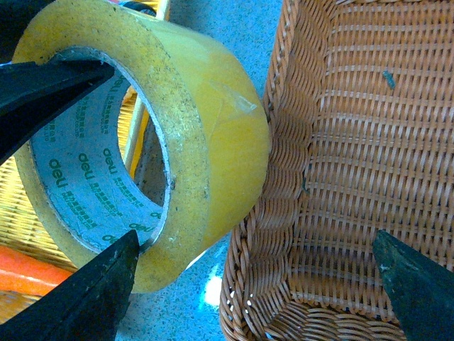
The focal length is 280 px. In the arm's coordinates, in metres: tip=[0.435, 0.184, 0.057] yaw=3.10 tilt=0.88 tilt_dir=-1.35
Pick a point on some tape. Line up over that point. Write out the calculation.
Tape: pixel (206, 136)
Where the gripper would land: (288, 254)
Gap right in the image ≈ -0.005 m
Gap up in the image ≈ 0.027 m
Image right, in the arm's axes = (cos(yaw), sin(yaw)) = (cos(3.10), sin(3.10)) = (-0.999, 0.042)
Image up, in the arm's axes = (-sin(yaw), cos(yaw)) = (-0.042, -0.999)
Move = gap right × image right + gap up × image up = -0.005 × (-0.999, 0.042) + 0.027 × (-0.042, -0.999) = (0.004, -0.027) m
Goal = tip + move = (0.435, 0.184) + (0.004, -0.027) = (0.439, 0.157) m
Length of the move = √(0.004² + (-0.027)²) = 0.027 m
Lined up to begin with (within 0.02 m)? 0.027 ≥ 0.02, so no
